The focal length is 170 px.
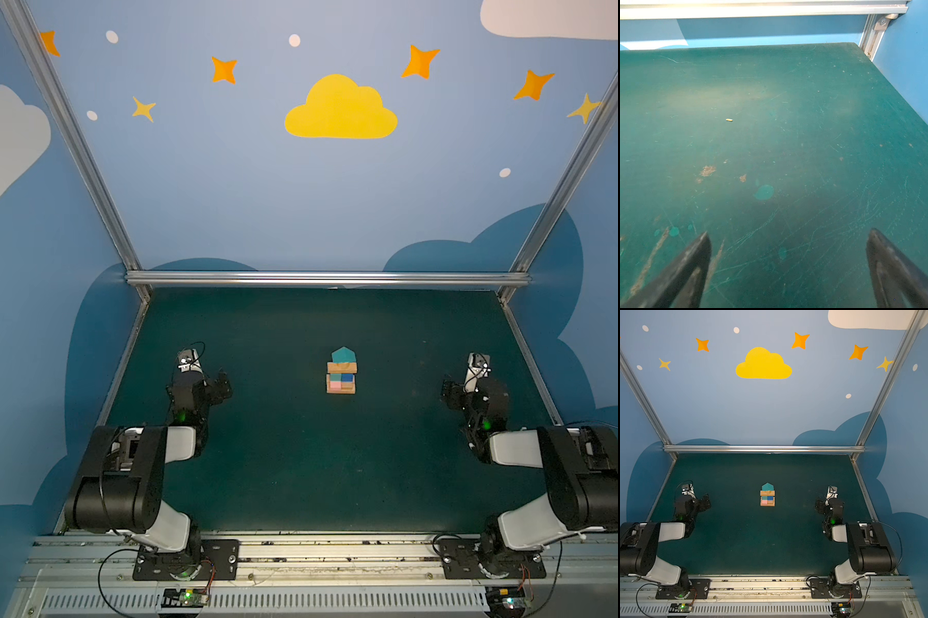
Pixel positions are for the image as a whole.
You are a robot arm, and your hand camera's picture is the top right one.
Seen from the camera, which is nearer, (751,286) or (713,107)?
(751,286)

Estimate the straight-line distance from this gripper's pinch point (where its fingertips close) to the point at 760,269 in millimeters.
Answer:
68

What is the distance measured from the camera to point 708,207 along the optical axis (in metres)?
0.176

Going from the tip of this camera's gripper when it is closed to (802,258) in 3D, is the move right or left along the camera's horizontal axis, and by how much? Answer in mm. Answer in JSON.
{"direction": "right", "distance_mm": 20}

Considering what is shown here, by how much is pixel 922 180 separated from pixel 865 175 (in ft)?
0.207

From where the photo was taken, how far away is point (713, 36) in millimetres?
360

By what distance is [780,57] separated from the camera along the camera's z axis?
334mm

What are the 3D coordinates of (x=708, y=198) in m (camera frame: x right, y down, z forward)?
(-0.064, 0.041, 0.180)

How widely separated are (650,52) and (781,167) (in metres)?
0.360

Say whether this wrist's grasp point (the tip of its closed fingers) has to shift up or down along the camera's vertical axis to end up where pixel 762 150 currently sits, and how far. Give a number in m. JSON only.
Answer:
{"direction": "up", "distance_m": 0.048}

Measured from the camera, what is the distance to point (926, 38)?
0.261 metres

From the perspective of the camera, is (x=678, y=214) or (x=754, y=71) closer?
(x=678, y=214)

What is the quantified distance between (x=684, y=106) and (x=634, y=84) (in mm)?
109

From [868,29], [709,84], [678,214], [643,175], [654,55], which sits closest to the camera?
[678,214]

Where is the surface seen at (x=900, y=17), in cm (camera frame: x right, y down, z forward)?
(25.6, -25.6, 31.5)

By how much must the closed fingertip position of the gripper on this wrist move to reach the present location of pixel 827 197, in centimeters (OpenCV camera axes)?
(5.0, -0.2, 8.0)

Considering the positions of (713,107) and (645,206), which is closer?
(645,206)

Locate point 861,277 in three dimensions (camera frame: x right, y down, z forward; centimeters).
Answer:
(7.1, 9.3, 14.2)

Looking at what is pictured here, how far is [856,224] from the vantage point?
16.3 centimetres

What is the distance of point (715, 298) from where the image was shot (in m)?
0.139

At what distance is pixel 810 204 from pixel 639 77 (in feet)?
1.101

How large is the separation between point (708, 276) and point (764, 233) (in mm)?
51

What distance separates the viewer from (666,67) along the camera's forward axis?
0.317m

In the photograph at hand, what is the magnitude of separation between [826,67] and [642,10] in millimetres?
321

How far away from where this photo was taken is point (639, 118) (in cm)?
24.5

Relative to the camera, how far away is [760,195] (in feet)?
0.594

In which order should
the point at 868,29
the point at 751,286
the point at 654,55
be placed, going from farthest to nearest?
the point at 868,29 > the point at 654,55 > the point at 751,286
